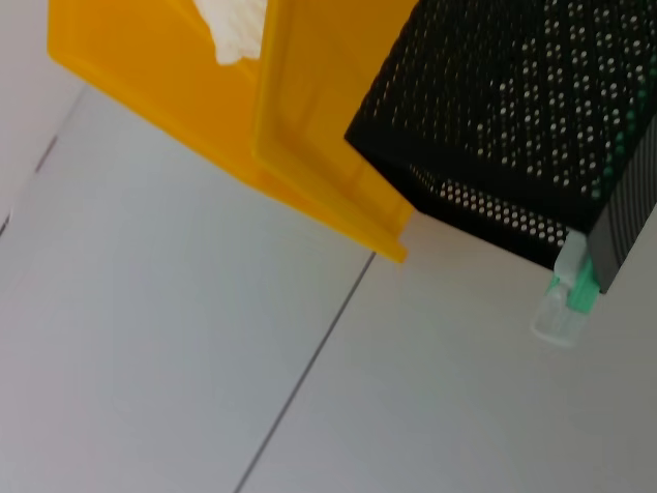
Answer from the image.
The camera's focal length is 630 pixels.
Looking at the spot at (x=130, y=339) and the spot at (x=609, y=233), the camera sits closer to the spot at (x=609, y=233).
The z-distance from the camera to the spot at (x=526, y=474) is 37.1 cm.
The segment joining the spot at (x=268, y=349) and the spot at (x=551, y=237) has a length of 29.9 cm.
The Euclidean distance from the spot at (x=393, y=170) to the spot at (x=609, y=233) measures 7.2 cm.
Of the spot at (x=268, y=349) and the spot at (x=551, y=237), nearest the camera position is the spot at (x=551, y=237).
